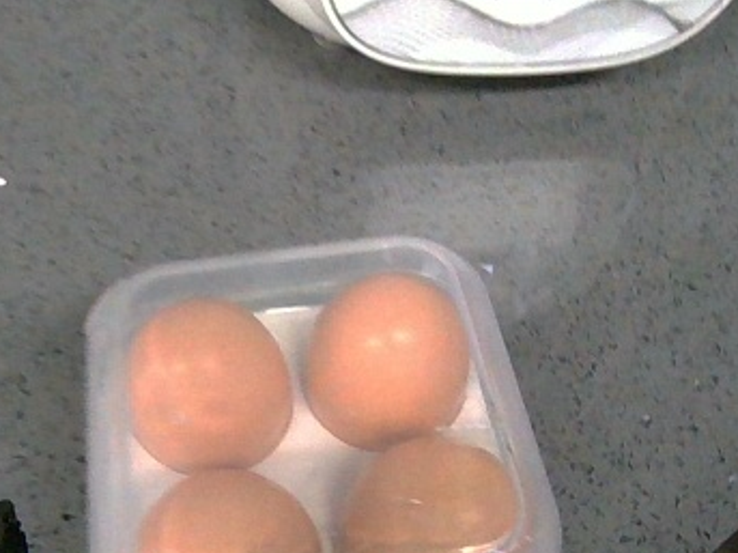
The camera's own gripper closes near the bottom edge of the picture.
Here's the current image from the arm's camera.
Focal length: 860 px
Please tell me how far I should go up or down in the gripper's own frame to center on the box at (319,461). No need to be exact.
It's 5 cm down.
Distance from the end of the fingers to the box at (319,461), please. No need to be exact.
9 cm away.
